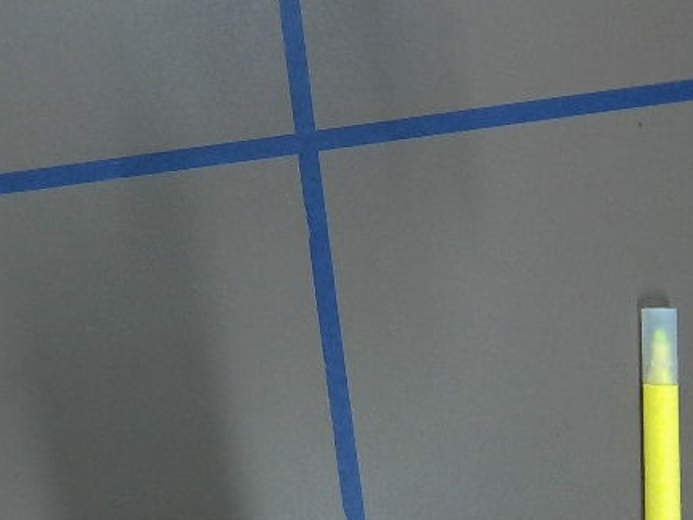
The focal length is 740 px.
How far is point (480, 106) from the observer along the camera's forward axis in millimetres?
367

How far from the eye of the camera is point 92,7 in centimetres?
35.9

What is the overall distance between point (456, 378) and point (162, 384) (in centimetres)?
14.5

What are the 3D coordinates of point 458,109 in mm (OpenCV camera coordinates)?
(54, -73, 367)

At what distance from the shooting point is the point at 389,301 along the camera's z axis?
36.4 centimetres

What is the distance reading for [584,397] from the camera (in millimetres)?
368

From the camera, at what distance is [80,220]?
1.175 ft

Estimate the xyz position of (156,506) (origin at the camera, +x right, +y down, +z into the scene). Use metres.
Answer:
(-0.094, 0.123, 0.358)

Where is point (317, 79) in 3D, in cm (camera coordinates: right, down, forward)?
(-1.4, -8.8, 36.4)

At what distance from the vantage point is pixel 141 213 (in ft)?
1.180

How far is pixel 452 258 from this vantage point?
0.366 meters

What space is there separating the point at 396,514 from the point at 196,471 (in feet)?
0.331

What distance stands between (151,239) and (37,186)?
2.45 inches

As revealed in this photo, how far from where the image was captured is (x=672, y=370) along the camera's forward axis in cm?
35.9

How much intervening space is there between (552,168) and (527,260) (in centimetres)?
4.6

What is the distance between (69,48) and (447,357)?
240 millimetres

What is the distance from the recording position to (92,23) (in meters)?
0.359

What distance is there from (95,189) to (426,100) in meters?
0.169
